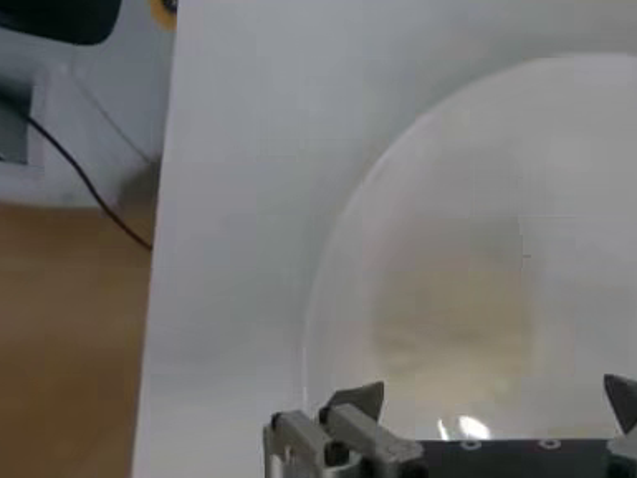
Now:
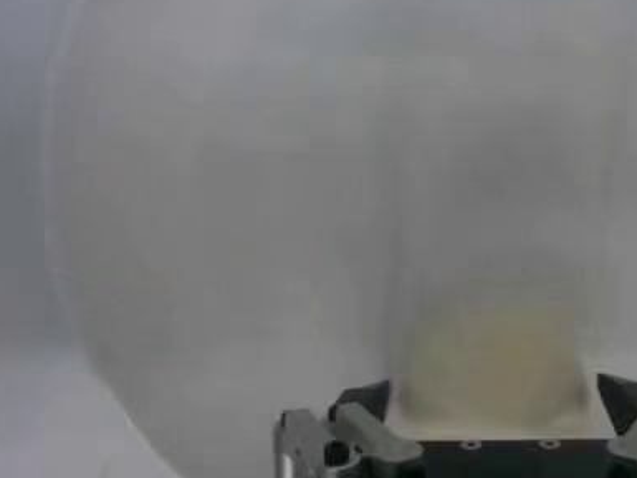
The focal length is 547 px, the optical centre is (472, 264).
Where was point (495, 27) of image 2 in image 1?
[613, 230]
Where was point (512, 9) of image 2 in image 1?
[627, 218]
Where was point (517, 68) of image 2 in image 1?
[627, 261]
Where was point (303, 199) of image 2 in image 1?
[463, 352]
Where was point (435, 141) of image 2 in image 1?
[562, 313]
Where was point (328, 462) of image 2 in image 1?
on the gripper
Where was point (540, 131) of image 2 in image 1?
out of view
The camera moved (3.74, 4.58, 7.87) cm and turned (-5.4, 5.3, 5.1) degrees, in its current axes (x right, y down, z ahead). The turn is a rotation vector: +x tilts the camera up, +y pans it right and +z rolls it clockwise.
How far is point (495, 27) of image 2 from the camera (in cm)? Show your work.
In image 1: (613, 230)
Lens distortion: small
Corrected for the turn = (613, 230) rotated by (5.4, -5.3, -5.1) degrees = (556, 169)
Shift in y = 169 − 27 = 142 px
Pixels from centre = 169 − 264 = -95 px
Depth = (focal length × move down − pixels from centre × move ahead) / shift = (547 × 4.58 − (-95) × 7.87) / 142 = (2505.26 − (-747.65)) / 142 = 3252.91 / 142 = 22.9 cm
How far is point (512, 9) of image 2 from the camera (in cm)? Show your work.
In image 1: (627, 218)
Lens distortion: small
Corrected for the turn = (627, 218) rotated by (5.4, -5.3, -5.1) degrees = (568, 156)
Shift in y = 156 − 9 = 147 px
Pixels from centre = 156 − 264 = -108 px
Depth = (focal length × move down − pixels from centre × move ahead) / shift = (547 × 4.58 − (-108) × 7.87) / 147 = (2505.26 − (-849.96)) / 147 = 3355.22 / 147 = 22.8 cm
